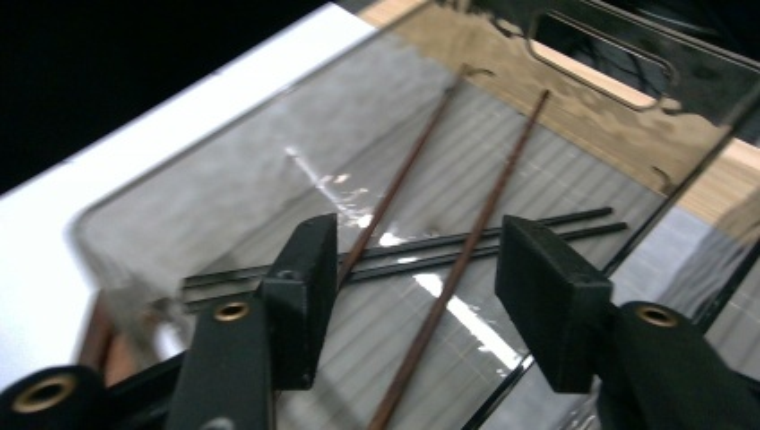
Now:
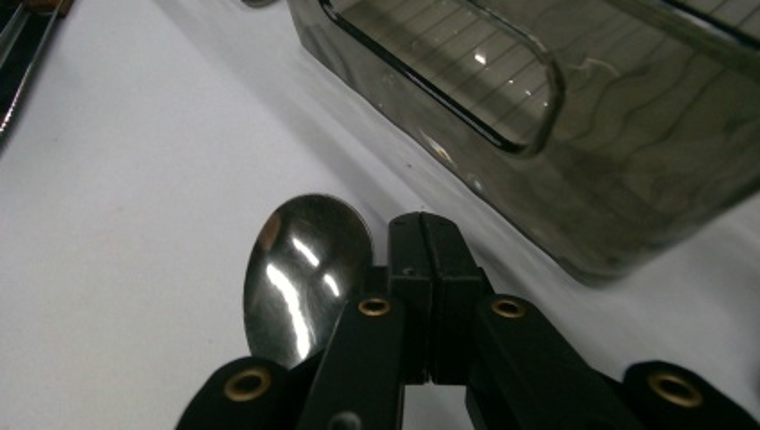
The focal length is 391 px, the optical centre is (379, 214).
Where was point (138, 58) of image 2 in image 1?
out of view
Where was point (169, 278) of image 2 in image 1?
out of view
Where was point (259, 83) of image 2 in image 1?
out of view
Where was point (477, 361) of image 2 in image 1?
on the gripper
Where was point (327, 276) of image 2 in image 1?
out of view
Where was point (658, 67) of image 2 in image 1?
on the gripper
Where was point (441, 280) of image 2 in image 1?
on the gripper
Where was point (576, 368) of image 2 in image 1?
on the gripper
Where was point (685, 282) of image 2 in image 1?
out of view
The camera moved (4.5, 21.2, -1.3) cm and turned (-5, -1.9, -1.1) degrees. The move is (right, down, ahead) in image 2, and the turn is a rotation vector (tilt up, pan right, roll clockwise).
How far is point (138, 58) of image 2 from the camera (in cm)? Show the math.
Match in image 1: out of view, so can't triangulate
Depth by eye: about 17.3 cm
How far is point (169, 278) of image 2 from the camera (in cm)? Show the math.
Match in image 1: out of view, so can't triangulate
Depth by eye: about 12.4 cm
